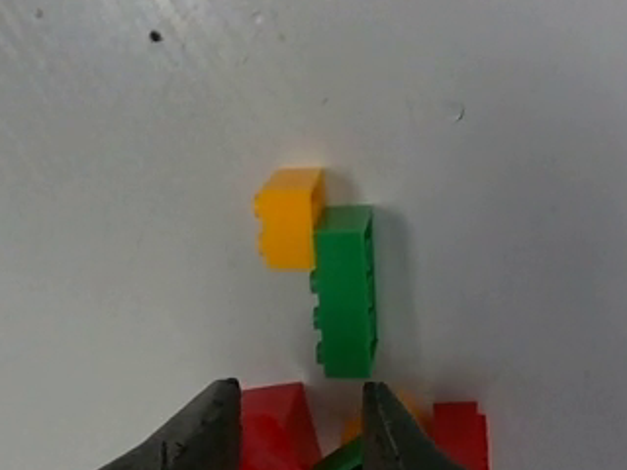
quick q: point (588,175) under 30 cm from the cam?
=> yes
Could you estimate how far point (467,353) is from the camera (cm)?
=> 16.5
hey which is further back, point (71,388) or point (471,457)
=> point (71,388)
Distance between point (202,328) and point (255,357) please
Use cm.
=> 1.4
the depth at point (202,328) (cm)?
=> 17.4
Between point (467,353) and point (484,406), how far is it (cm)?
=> 1.4
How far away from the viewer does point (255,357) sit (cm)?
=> 17.4
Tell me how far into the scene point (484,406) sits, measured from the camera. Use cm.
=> 16.8
